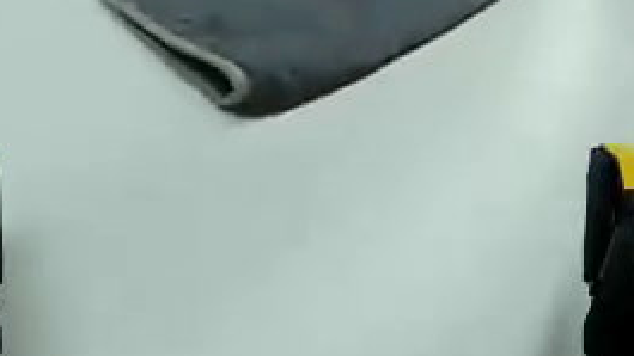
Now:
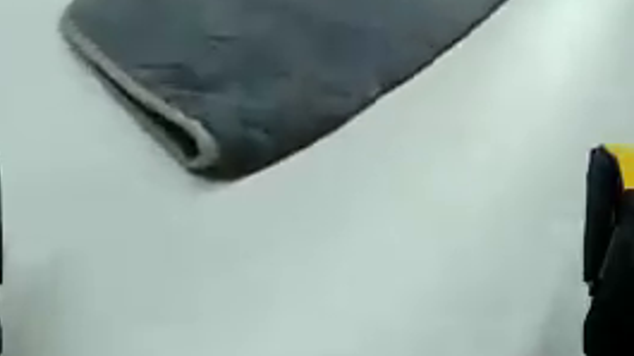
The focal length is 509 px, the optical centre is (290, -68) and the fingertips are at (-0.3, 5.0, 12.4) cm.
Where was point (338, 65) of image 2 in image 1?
[364, 24]
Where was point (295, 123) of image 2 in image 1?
[322, 69]
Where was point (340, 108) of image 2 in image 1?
[366, 59]
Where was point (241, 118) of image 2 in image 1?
[272, 61]
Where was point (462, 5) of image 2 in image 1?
out of view
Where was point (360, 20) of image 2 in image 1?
out of view
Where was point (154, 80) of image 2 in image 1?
[190, 31]
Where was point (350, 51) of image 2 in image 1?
[375, 13]
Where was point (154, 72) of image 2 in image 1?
[190, 25]
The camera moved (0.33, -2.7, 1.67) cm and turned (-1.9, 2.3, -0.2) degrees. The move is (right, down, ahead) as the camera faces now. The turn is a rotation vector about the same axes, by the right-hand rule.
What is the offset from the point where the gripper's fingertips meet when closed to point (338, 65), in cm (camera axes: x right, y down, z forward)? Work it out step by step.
Same point in image 1: (364, 24)
Lens distortion: small
With the camera's turn undone = (364, 24) rotated by (1.9, -2.3, 0.2) degrees = (343, 6)
Shift in y = 6 - 65 = -59 px
Pixels from centre = 6 - (-68) = 74 px
Depth = (focal length * move down - pixels from centre * move ahead) / shift = (509 * (-2.7) - 74 * 1.67) / (-59) = (-1374.3 - 123.58) / (-59) = -1497.88 / (-59) = 25.4 cm
Right of the camera: about 2.5 cm
Down from the camera: about 6.8 cm
Offset = (right, down, depth) - fingertips = (2.5, 6.8, 25.4) - (-0.3, 5.0, 12.4) = (2.8, 1.8, 13.0) cm
Is that point where the fingertips would close? no
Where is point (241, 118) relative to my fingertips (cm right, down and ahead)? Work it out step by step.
Same point in image 1: (272, 61)
Lens distortion: too large to triangulate
Depth by eye: about 19.5 cm
Right of the camera: about -2.0 cm
Down from the camera: about 7.5 cm
Offset = (right, down, depth) - fingertips = (-2.0, 7.5, 19.5) - (-0.3, 5.0, 12.4) = (-1.7, 2.5, 7.1) cm
Is that point where the fingertips would close? no
